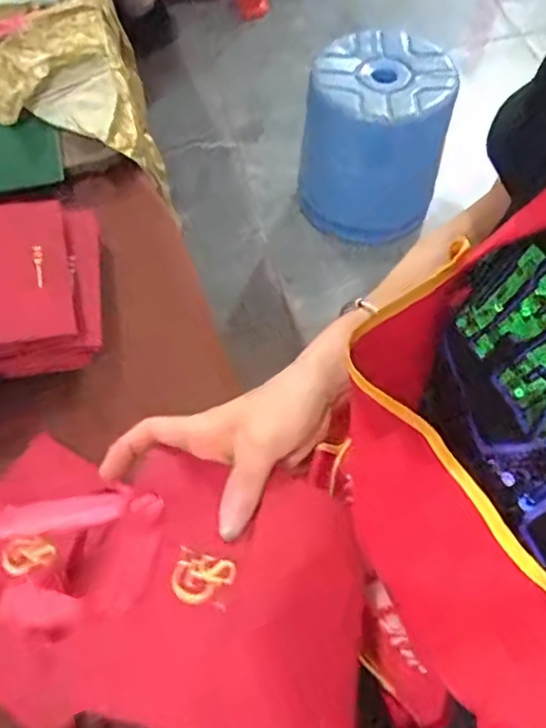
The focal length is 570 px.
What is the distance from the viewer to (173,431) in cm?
32.7

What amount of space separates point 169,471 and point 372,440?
12.1 centimetres

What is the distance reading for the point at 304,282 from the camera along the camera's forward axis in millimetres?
1125

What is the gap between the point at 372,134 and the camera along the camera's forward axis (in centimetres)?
107.6

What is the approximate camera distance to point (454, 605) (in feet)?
0.84

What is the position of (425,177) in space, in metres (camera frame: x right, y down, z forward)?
(0.302, -0.372, 1.140)

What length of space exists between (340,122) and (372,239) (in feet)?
0.76

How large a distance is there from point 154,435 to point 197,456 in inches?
1.12

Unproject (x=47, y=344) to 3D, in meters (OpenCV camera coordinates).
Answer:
(-0.166, -0.014, 0.416)

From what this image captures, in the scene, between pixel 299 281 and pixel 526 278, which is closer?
pixel 526 278

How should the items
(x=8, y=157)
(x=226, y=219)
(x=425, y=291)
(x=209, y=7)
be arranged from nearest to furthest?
1. (x=425, y=291)
2. (x=8, y=157)
3. (x=226, y=219)
4. (x=209, y=7)

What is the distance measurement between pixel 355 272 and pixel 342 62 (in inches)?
14.83

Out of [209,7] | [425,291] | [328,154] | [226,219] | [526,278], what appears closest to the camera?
[526,278]

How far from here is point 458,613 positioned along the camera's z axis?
25.3 centimetres

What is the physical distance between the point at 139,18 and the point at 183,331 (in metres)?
1.12

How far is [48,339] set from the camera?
0.41m

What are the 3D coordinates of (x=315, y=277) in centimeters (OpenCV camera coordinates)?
(8.4, -17.2, 113.2)

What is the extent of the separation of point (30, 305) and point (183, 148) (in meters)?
0.99

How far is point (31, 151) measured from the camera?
0.59 m

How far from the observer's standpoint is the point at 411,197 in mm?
1147

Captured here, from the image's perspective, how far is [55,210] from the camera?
47.9 centimetres

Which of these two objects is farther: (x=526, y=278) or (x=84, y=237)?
(x=84, y=237)

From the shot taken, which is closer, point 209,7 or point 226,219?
point 226,219
